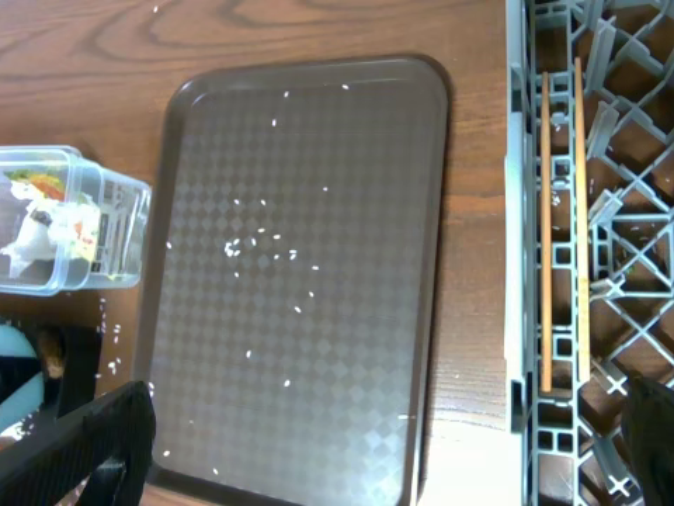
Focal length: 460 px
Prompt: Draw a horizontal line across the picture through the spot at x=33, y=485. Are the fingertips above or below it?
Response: above

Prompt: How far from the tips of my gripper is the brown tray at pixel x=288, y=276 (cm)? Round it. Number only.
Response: 34

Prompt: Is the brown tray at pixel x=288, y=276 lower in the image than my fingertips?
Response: no

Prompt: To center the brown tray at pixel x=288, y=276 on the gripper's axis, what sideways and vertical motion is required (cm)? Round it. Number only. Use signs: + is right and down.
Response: -10, 13

